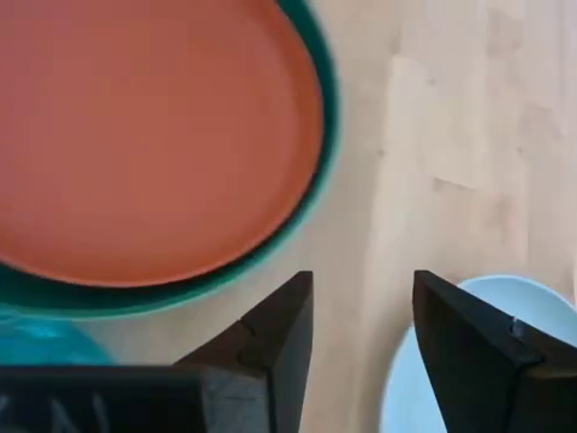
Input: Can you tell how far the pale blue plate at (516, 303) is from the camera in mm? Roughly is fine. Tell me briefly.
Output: Roughly 270 millimeters from the viewpoint.
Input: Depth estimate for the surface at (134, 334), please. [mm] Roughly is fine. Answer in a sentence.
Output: I'd estimate 213 millimeters.
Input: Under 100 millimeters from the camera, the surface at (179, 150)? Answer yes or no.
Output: No
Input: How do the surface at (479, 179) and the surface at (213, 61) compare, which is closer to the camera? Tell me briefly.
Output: Should be the surface at (213, 61).
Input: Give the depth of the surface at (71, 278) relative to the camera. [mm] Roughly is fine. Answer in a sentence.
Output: The surface at (71, 278) sits about 185 millimeters away.
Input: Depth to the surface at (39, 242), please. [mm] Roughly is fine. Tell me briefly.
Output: 189 millimeters or so.
